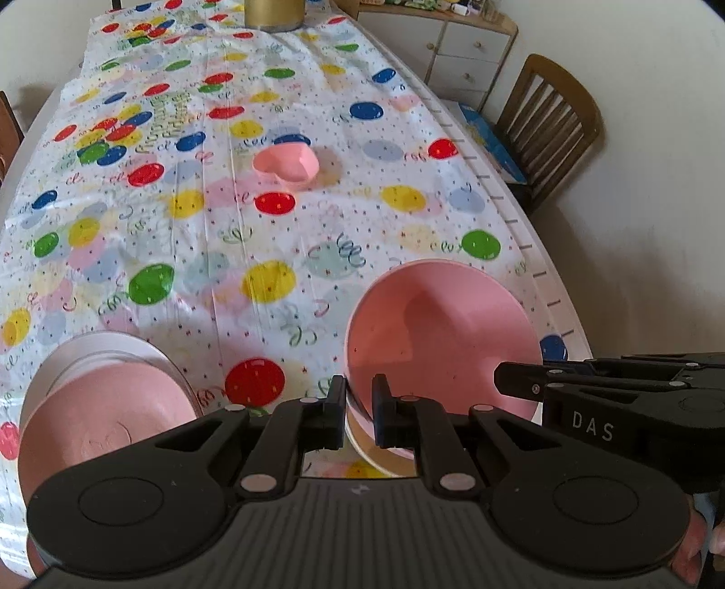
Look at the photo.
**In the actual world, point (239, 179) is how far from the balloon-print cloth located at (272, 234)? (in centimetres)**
~9.0 cm

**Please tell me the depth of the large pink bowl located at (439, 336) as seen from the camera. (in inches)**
Around 7.0 in.

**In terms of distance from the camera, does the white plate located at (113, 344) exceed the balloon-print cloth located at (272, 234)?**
no

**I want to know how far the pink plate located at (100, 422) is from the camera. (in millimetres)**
The depth is 204 mm.

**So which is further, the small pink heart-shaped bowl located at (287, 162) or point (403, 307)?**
The small pink heart-shaped bowl located at (287, 162) lies farther out.

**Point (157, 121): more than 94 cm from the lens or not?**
no

